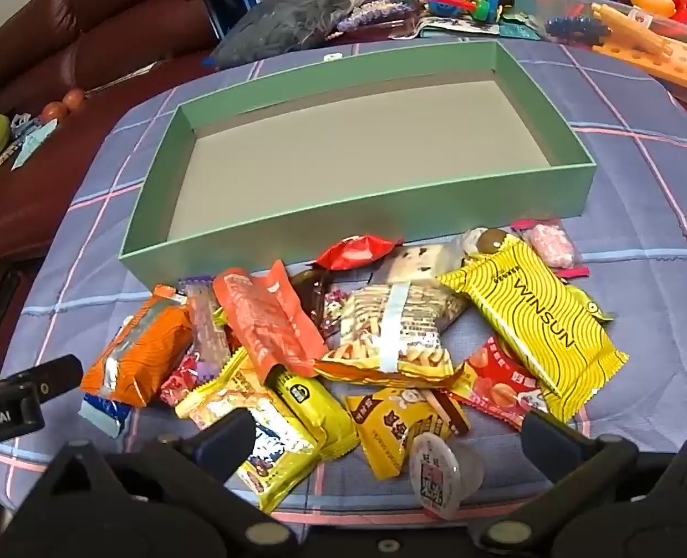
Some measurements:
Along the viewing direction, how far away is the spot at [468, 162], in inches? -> 13.9 in
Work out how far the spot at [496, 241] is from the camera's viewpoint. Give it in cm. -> 28.3 cm
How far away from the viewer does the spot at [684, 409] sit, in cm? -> 19.0 cm
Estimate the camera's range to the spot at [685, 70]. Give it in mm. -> 425 mm
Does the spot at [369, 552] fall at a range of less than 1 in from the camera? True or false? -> false
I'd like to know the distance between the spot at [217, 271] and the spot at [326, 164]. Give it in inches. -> 5.8 in
